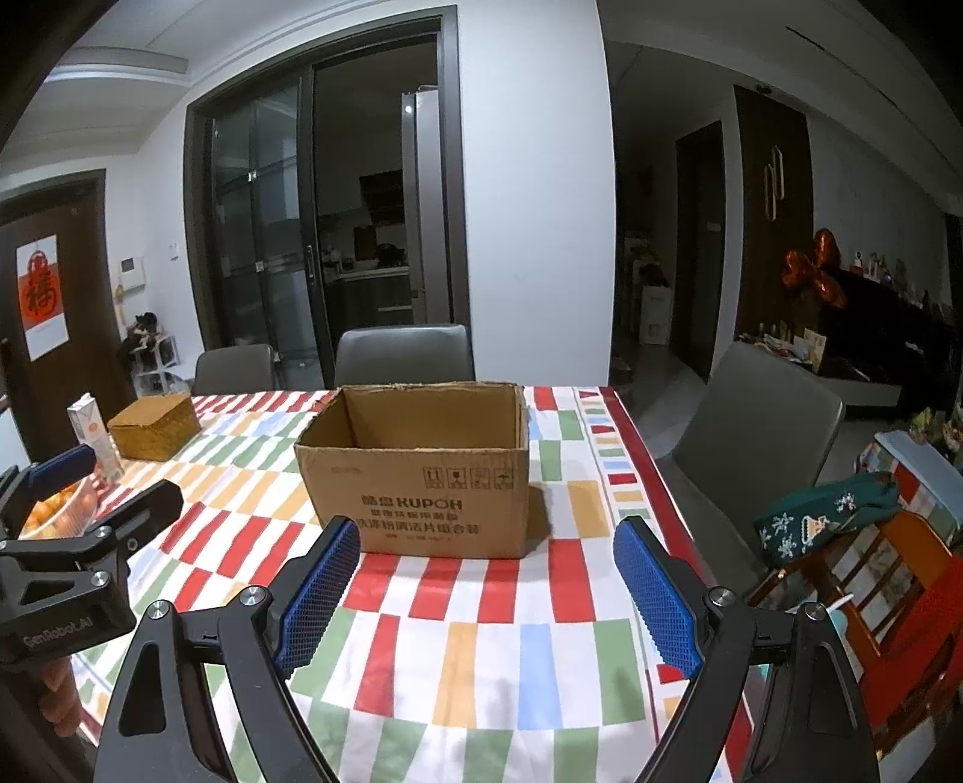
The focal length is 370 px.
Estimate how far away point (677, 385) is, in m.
2.54
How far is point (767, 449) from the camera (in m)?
0.58
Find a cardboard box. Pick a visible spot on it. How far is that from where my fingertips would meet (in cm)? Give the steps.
Where the fingertips would meet: at (490, 517), depth ≈ 12.9 cm
Cardboard box: at (426, 466), depth ≈ 32.4 cm
Ahead = object depth - fingertip depth = 32.4 - 12.9 = 19.5 cm
Right of the fingertips ≈ -5.5 cm
Down from the fingertips ≈ 0.9 cm
Distance = √(ahead² + right² + down²) = √(19.5² + (-5.5)² + 0.9²) = 20.3 cm
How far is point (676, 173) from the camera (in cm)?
249.8
